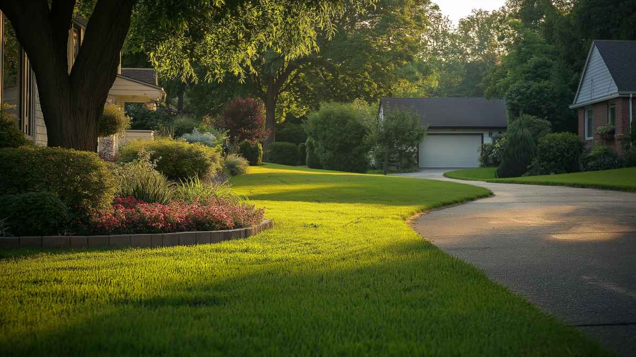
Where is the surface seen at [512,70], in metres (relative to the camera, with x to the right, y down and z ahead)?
(12.52, -6.98, 37.65)

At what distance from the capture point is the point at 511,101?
3531 centimetres

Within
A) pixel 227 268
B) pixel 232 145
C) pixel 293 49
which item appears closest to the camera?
pixel 227 268

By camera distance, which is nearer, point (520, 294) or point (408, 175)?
point (520, 294)

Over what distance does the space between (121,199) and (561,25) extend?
3460 centimetres

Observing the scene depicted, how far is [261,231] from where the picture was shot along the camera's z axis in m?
8.05

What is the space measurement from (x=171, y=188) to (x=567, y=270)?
6.49 m

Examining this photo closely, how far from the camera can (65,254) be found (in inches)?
242

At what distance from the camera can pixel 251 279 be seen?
194 inches

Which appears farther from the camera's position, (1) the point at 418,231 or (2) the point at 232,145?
(2) the point at 232,145

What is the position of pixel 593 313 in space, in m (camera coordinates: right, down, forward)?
(1.95, 0.95, 4.14)

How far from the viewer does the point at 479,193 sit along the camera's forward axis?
16008mm

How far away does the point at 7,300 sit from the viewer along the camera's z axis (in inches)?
163

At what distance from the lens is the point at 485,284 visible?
16.0 ft

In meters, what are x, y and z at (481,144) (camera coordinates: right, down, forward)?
(12.13, -2.53, 43.31)

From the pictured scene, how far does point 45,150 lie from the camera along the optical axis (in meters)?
7.22

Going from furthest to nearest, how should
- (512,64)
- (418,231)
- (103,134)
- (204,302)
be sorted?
(512,64) → (103,134) → (418,231) → (204,302)

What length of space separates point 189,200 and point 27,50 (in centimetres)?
326

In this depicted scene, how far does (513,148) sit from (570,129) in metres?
8.25

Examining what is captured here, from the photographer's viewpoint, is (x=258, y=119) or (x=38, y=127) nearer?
(x=38, y=127)

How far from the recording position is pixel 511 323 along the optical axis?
3.75 meters

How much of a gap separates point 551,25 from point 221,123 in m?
22.7

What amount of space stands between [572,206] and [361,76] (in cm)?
3178
